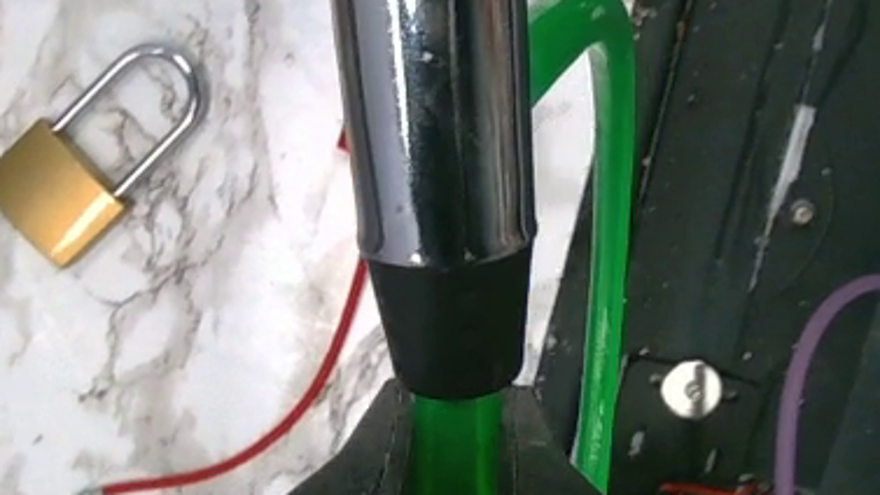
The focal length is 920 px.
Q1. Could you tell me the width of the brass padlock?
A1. 4.6 cm

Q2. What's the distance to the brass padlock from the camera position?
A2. 42.5 cm

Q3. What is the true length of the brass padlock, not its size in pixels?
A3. 11.2 cm

